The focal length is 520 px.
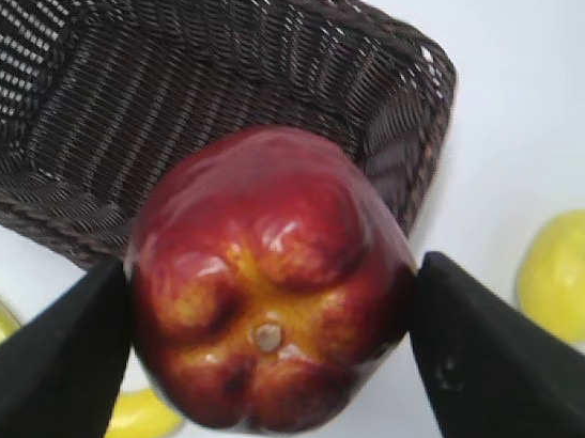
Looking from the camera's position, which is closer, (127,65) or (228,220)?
(228,220)

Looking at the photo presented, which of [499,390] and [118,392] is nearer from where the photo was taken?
[499,390]

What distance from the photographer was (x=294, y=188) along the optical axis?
0.322ft

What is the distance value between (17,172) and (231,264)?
32.3 centimetres

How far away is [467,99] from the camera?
0.352m

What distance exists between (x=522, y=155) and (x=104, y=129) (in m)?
0.287

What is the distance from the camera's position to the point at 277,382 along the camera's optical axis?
0.098 meters

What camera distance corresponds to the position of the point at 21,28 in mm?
347

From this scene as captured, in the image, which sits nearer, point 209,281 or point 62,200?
point 209,281

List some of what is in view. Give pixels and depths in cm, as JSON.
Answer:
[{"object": "apple", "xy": [272, 285], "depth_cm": 9.6}]

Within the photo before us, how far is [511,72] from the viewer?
1.157ft

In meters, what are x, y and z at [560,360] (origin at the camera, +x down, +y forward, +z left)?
(0.021, 0.082, -0.040)

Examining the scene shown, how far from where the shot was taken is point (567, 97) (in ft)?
1.144

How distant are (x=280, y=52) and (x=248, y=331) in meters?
0.260

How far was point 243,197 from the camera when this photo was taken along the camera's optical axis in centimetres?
9.9

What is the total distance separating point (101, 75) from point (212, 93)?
3.34 inches

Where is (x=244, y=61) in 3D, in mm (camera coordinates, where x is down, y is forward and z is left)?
(-107, 351, 33)

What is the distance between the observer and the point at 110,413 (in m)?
0.108
